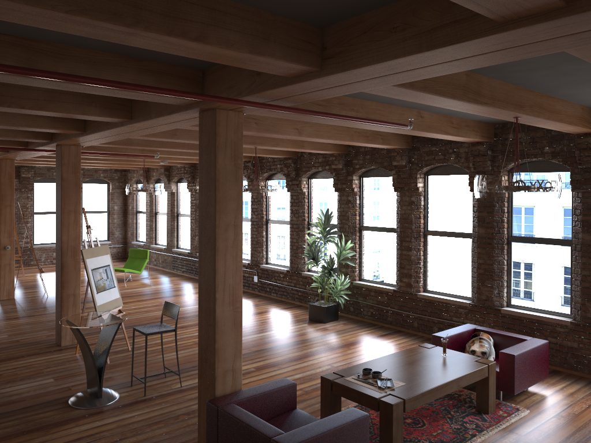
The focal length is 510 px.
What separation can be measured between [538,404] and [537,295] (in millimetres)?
1900

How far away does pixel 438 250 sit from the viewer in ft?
27.8

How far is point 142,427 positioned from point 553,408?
14.4 ft

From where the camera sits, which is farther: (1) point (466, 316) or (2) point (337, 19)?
(1) point (466, 316)

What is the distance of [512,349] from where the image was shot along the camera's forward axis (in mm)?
5770

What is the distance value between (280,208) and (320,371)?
538cm

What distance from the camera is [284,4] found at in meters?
2.82

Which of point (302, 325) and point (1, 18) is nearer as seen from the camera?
point (1, 18)

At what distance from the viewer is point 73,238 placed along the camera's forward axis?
7.88 metres

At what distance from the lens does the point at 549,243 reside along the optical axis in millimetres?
7095

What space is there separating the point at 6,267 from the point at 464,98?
10.6 meters

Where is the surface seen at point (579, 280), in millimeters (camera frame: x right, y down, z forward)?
(3708, 1073, 6670)

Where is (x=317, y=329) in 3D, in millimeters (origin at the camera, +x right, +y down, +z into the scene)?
(374, 2281, 8844)

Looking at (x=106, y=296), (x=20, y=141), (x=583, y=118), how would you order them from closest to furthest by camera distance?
(x=583, y=118) < (x=106, y=296) < (x=20, y=141)

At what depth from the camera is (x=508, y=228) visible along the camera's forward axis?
7.55 metres

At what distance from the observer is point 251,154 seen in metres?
10.2

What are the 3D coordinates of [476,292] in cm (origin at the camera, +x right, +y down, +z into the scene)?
(275, 143, 777)

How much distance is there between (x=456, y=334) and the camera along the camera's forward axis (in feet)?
21.1

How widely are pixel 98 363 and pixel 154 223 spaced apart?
10.9 meters

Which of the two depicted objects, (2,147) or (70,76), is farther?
(2,147)

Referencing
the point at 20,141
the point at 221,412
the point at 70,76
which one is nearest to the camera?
the point at 70,76

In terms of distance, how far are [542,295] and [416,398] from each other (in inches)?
140

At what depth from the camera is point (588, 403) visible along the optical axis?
576 centimetres
